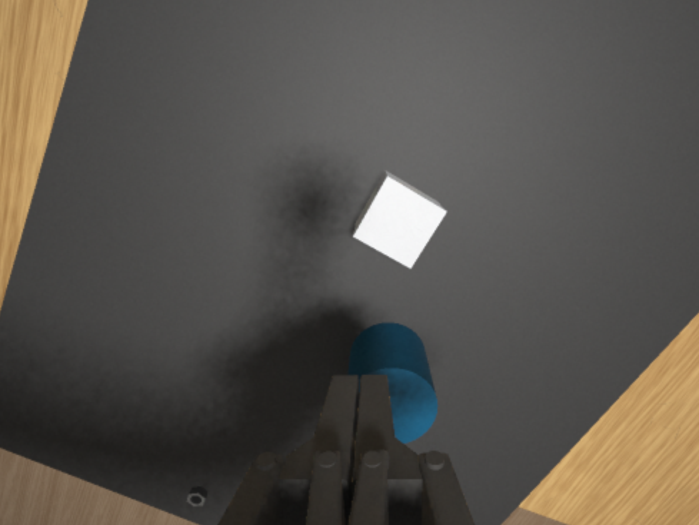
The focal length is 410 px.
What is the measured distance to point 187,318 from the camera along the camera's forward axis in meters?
0.276

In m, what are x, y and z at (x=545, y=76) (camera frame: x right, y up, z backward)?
(0.107, 0.100, -0.220)

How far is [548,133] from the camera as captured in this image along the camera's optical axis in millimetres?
228

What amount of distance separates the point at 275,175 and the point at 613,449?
12.49 inches

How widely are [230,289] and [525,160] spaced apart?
19.8 cm

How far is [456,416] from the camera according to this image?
0.288 m

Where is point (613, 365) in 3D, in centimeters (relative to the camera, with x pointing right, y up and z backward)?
(18.6, -7.3, -26.9)

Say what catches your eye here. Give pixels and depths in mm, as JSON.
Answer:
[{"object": "nut", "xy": [199, 497], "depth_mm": 323}, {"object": "block", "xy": [398, 219], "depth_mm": 212}, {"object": "cylinder", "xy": [403, 372], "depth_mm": 215}]

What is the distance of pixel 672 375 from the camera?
0.270 meters

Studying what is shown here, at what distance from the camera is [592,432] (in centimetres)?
28.7

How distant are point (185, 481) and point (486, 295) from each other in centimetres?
27.2

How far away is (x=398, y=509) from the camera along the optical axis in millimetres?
97

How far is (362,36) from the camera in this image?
8.68 inches

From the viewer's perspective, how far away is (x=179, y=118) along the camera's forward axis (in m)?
0.239
